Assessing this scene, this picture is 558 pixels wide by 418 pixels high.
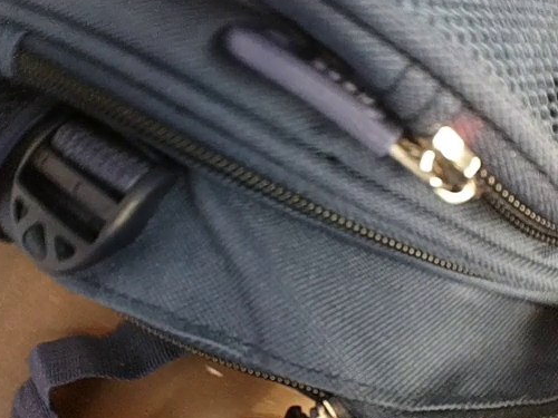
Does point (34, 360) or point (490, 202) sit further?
point (34, 360)

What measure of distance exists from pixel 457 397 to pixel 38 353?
13.6 centimetres

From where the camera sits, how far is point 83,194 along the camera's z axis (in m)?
0.07

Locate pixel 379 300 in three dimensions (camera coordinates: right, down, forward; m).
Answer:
(0.019, 0.017, 0.068)

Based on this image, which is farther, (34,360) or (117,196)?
(34,360)

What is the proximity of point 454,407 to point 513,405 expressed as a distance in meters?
0.01

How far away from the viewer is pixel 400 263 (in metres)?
0.07

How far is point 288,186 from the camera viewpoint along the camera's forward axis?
0.06 m

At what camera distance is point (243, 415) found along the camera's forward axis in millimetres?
121

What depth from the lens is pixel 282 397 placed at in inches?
4.77

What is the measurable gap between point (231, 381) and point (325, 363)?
0.228 feet

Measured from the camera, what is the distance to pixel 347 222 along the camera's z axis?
0.06 meters

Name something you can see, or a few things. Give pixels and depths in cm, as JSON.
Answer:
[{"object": "strap buckle", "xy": [63, 203], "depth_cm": 7.3}]

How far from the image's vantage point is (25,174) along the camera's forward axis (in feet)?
0.24

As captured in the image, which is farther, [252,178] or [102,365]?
[102,365]

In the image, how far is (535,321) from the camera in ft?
0.22

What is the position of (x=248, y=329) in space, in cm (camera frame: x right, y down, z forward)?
(-0.6, 2.3, 7.1)

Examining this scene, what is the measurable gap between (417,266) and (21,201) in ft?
0.28
